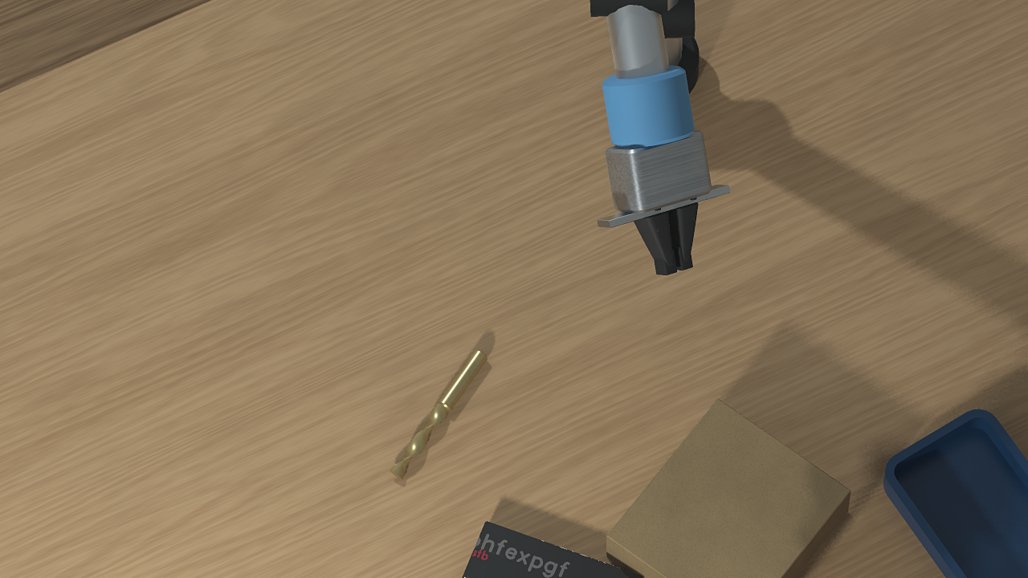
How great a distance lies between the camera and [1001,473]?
3.145m

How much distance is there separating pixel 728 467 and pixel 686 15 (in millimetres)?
364

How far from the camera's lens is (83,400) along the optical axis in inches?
125.77

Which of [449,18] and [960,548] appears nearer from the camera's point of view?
[960,548]

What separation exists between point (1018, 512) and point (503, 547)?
404 millimetres

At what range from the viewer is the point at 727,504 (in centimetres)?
309.4

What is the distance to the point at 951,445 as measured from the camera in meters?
3.156

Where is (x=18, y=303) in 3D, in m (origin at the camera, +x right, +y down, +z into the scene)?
(-0.401, 0.011, 3.231)

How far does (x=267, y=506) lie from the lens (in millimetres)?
3152

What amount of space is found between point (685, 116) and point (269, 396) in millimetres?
467

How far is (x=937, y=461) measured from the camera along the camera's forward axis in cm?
315.0

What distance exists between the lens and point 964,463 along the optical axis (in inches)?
123.98

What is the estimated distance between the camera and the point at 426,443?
316.6cm

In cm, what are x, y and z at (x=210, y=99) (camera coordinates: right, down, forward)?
(-25.1, -15.7, 330.3)

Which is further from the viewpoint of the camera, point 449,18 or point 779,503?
point 449,18

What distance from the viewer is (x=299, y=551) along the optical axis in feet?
10.290

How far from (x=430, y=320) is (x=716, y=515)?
0.297 metres

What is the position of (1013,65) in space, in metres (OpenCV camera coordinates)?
(0.412, -0.185, 3.297)

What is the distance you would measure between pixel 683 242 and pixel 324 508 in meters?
0.395

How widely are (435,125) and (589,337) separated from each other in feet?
0.751
